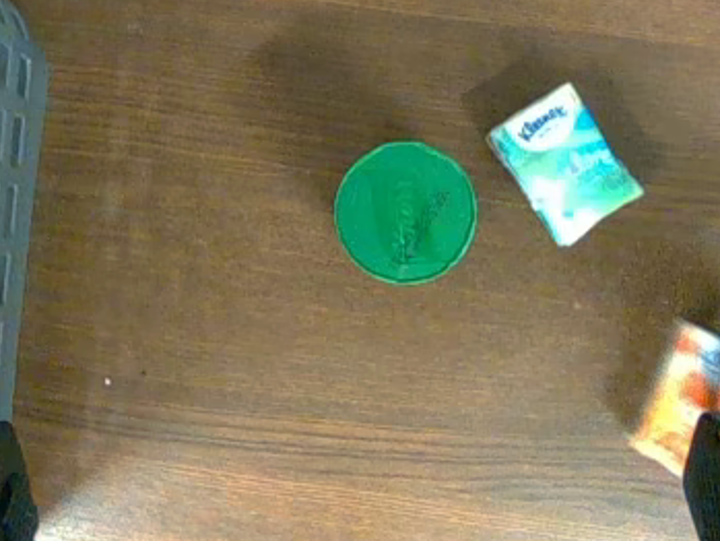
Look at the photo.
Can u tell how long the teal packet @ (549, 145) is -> 7.2 centimeters
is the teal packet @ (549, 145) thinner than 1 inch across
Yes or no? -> no
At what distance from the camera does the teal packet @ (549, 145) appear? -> 36.1 centimeters
